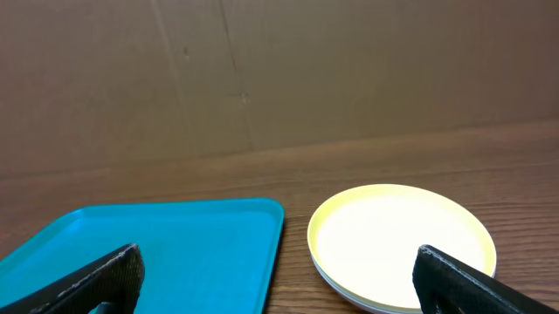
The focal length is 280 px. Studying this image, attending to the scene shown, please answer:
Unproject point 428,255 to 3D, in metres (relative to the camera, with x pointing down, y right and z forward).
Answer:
(0.031, 0.046, 0.086)

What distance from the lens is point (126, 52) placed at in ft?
1.962

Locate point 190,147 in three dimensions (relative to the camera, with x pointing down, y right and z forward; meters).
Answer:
(-0.019, -0.206, 0.677)

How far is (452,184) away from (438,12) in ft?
0.982

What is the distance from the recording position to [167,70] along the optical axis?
1.975ft

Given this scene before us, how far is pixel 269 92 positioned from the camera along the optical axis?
1.936ft

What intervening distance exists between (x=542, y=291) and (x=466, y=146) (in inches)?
11.69

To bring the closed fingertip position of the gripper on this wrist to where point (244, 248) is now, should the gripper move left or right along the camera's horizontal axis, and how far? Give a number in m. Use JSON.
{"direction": "left", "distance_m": 0.041}

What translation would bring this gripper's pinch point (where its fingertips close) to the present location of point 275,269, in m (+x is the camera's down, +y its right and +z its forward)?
(0.098, -0.001, 0.233)

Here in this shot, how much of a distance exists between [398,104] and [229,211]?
0.387 meters

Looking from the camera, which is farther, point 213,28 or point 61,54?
point 61,54

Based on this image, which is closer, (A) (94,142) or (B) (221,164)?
(B) (221,164)

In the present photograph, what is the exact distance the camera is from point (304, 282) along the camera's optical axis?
30.5cm

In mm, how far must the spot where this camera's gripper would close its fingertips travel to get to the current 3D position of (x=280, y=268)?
252

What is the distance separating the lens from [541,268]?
0.885 feet

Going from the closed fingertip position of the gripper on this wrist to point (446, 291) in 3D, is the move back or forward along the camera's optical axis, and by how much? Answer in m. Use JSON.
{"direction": "back", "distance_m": 0.018}

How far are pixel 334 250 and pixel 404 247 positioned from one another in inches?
3.05

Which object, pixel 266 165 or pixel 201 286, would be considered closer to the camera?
pixel 201 286

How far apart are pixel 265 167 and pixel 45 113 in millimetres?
580

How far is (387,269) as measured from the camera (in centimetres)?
29.4

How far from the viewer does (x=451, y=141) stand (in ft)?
1.709

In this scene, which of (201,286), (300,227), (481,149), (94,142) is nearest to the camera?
(201,286)

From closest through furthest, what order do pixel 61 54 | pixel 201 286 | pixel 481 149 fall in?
pixel 201 286 < pixel 481 149 < pixel 61 54

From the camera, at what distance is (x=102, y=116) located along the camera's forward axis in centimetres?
67.5

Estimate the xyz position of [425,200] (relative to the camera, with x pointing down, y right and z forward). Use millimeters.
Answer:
(56, 188, 357)

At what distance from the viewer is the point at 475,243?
28.8 cm

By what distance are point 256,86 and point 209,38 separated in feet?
0.430
